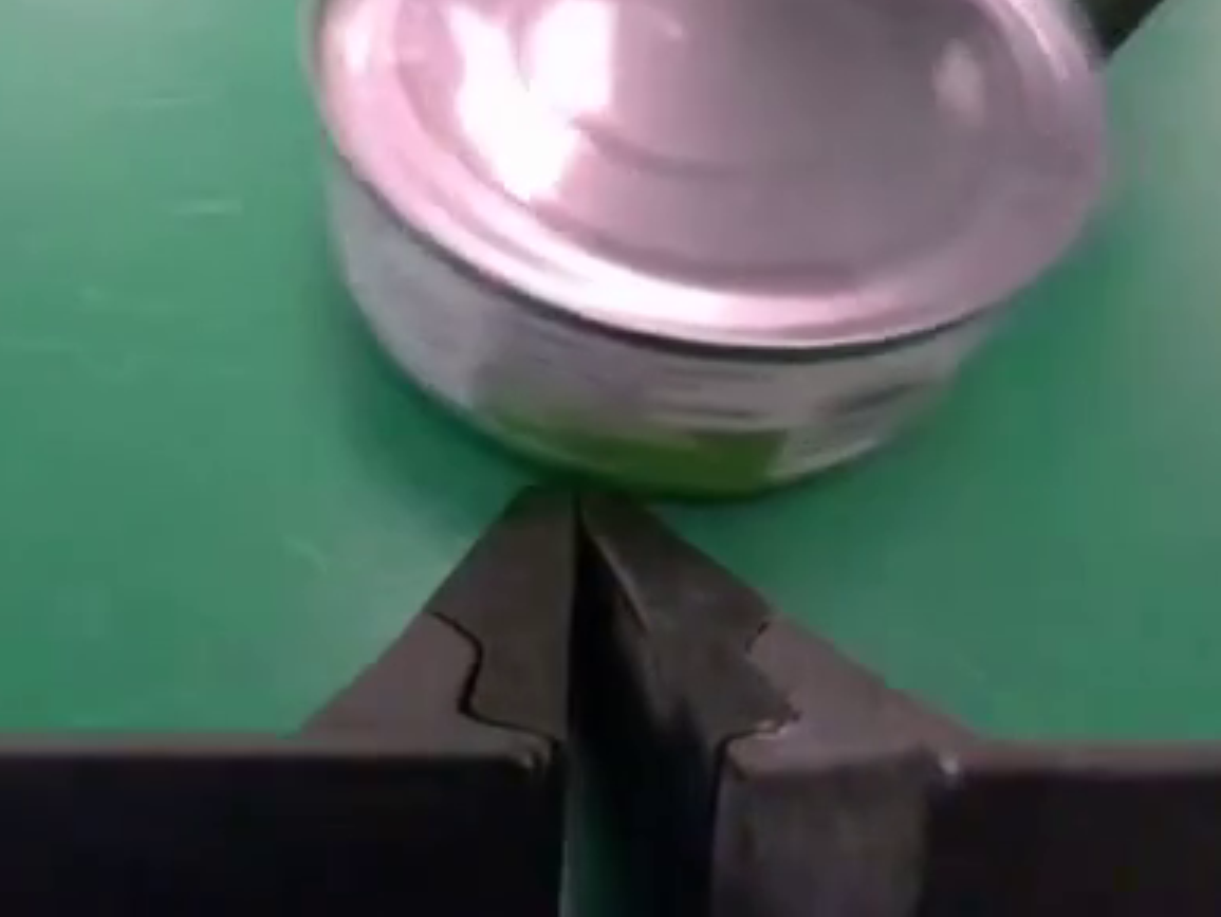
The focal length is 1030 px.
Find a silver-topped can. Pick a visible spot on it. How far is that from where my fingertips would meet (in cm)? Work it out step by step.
Where the fingertips would meet: pixel (582, 535), depth: about 11.0 cm
Silver-topped can: pixel (708, 80), depth: about 9.9 cm
Ahead = object depth - fingertip depth = 9.9 - 11.0 = -1.1 cm
Right of the fingertips: about 1.1 cm
Down from the fingertips: about -4.5 cm
Straight-line distance = sqrt(ahead^2 + right^2 + down^2) = sqrt((-1.1)^2 + 1.1^2 + (-4.5)^2) = 4.8 cm
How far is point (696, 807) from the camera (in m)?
0.065
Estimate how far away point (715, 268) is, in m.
0.088
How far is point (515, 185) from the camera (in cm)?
9.2
